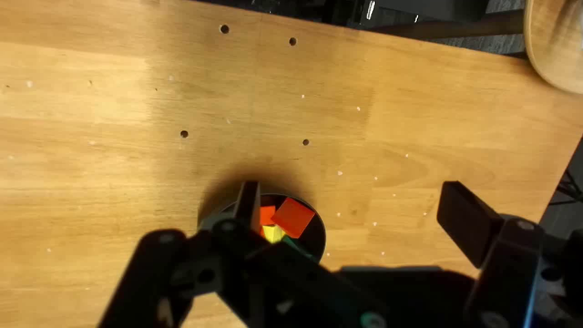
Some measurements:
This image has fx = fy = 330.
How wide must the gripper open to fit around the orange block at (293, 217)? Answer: 1.7 inches.
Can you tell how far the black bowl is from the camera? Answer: 19.5 inches.
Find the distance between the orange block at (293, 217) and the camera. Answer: 17.3 inches.
